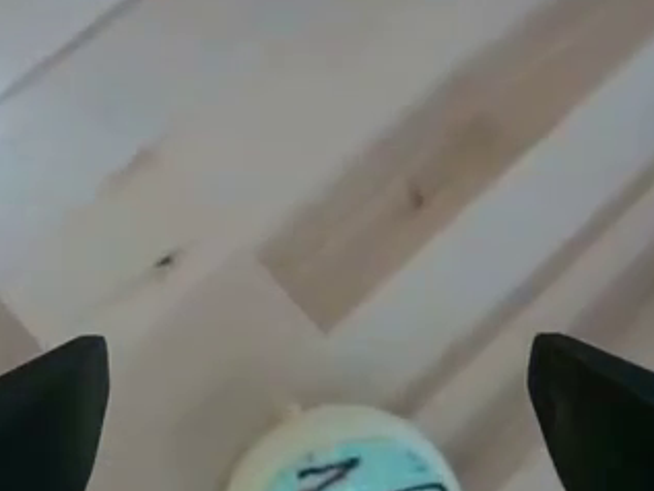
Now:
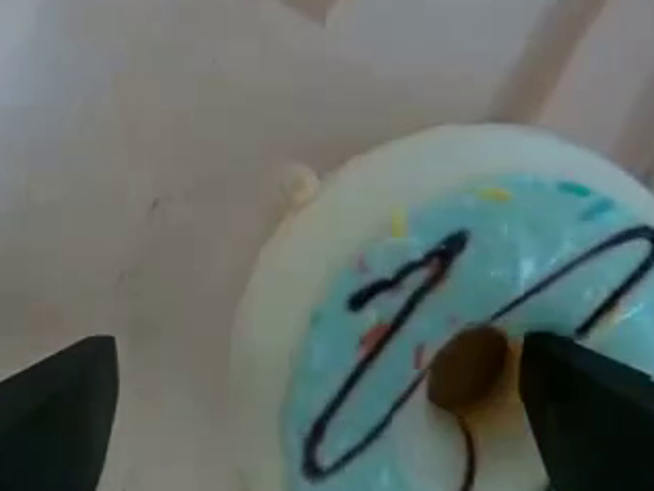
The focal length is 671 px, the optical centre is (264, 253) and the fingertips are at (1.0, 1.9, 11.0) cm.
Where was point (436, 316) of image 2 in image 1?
out of view
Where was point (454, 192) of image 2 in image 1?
[359, 438]
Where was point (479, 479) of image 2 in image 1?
out of view
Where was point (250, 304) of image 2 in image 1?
[247, 457]
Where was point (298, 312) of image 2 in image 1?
[274, 468]
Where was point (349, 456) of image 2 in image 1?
out of view
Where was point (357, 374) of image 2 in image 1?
out of view
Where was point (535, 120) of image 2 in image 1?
[415, 410]
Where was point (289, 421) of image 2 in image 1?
out of view
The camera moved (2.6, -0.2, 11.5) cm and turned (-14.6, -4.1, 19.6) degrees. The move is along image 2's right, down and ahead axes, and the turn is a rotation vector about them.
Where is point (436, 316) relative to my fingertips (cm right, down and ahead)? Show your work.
In image 1: out of view, so can't triangulate
Estimated depth ≈ 9.9 cm
Right of the camera = (x − centre x) × depth / focal length = (436 − 264) × 9.9 / 671 = 2.5 cm
Down from the camera = (y − centre y) × depth / focal length = (316 − 253) × 9.9 / 671 = 0.9 cm
Offset = (right, down, depth) − fingertips = (2.5, 0.9, 9.9) − (1.0, 1.9, 11.0) = (1.5, -1.0, -1.1) cm
Between the fingers? maybe
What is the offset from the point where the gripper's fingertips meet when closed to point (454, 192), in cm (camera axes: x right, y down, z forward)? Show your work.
In image 1: (359, 438)
Lens distortion: small
With the camera's turn undone = (359, 438) rotated by (14.6, 4.1, -19.6) degrees = (432, 218)
Parallax in y = 218 − 192 = 26 px
Pixels from centre = 218 − 253 = -35 px
Depth = (focal length × move down − pixels from centre × move ahead) / parallax = (671 × (-0.2) − (-35) × 11.5) / 26 = (-134.2 − (-402.5)) / 26 = 268.3 / 26 = 10.3 cm
Right of the camera = (x − centre x) × depth / focal length = (454 − 264) × 10.3 / 671 = 2.9 cm
Down from the camera = (y − centre y) × depth / focal length = (192 − 253) × 10.3 / 671 = -0.9 cm
Offset = (right, down, depth) − fingertips = (2.9, -0.9, 10.3) − (1.0, 1.9, 11.0) = (1.9, -2.8, -0.7) cm
Between the fingers? no
